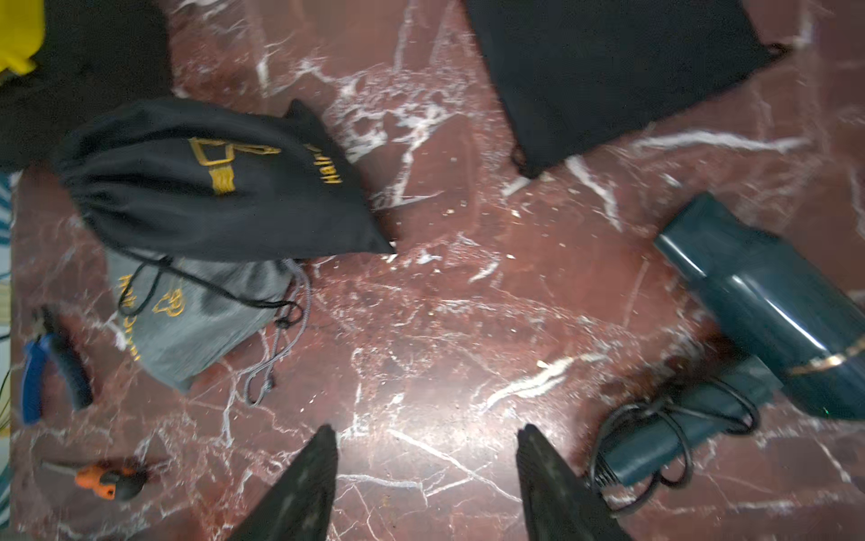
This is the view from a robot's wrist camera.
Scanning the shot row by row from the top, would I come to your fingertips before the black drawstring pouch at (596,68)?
Nope
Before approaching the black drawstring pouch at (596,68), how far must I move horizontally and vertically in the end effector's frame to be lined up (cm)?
15.9 right; 11.5 up
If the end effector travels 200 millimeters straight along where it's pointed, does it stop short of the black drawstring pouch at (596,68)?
Yep
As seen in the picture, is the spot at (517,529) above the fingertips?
Nope
